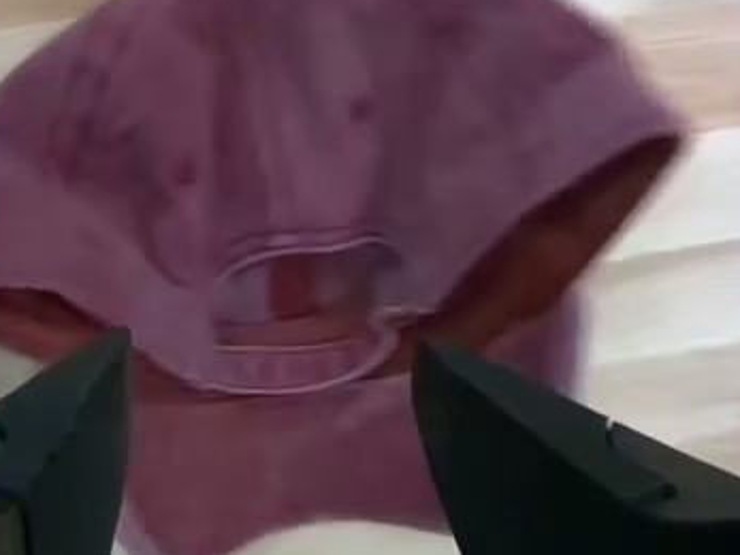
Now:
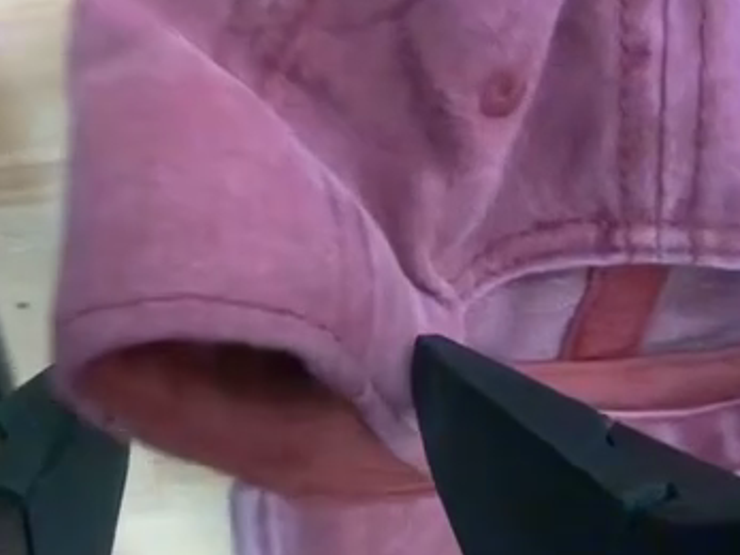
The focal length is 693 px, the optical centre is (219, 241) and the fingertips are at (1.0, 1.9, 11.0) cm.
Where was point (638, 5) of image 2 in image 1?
[247, 126]
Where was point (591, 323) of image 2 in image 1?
[280, 296]
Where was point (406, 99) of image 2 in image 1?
[140, 180]
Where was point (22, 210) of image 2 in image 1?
out of view
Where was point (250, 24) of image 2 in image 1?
[59, 149]
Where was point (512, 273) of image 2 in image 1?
[228, 269]
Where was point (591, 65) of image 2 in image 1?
[231, 156]
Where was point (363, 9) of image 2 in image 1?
[108, 139]
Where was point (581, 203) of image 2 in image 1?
[245, 227]
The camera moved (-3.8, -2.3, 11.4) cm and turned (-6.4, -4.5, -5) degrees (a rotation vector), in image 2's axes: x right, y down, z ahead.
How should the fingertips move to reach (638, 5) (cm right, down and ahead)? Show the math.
Match in image 1: (247, 126)
Lens distortion: small
With the camera's turn undone = (247, 126) rotated by (6.4, 4.5, 5) degrees = (317, 49)
Disparity in x = 317 - 638 = -321 px
Pixels from centre = 317 - 219 = 98 px
Depth = (focal length * move right - pixels from centre * move ahead) / disparity = (693 * (-3.8) - 98 * 11.4) / (-321) = (-2633.4 - 1117.2) / (-321) = -3750.6 / (-321) = 11.7 cm
Right of the camera = (x - centre x) * depth / focal length = (638 - 219) * 11.7 / 693 = 7.1 cm
Down from the camera = (y - centre y) * depth / focal length = (5 - 241) * 11.7 / 693 = -4.0 cm
From the fingertips = (right, down, depth) - fingertips = (7.1, -4.0, 11.7) - (1.0, 1.9, 11.0) = (6.1, -5.9, 0.7) cm
Would closing now pinch that exact spot? no
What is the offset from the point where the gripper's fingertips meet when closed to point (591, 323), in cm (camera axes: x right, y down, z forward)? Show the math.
Match in image 1: (280, 296)
Lens distortion: small
With the camera's turn undone = (280, 296) rotated by (6.4, 4.5, 5) degrees = (333, 226)
Disparity in x = 333 - 591 = -258 px
Pixels from centre = 333 - 219 = 114 px
Depth = (focal length * move right - pixels from centre * move ahead) / disparity = (693 * (-3.8) - 114 * 11.4) / (-258) = (-2633.4 - 1299.6) / (-258) = -3933 / (-258) = 15.2 cm
Right of the camera = (x - centre x) * depth / focal length = (591 - 219) * 15.2 / 693 = 8.2 cm
Down from the camera = (y - centre y) * depth / focal length = (323 - 241) * 15.2 / 693 = 1.8 cm
From the fingertips = (right, down, depth) - fingertips = (8.2, 1.8, 15.2) - (1.0, 1.9, 11.0) = (7.2, -0.1, 4.2) cm
Would closing now pinch that exact spot? no
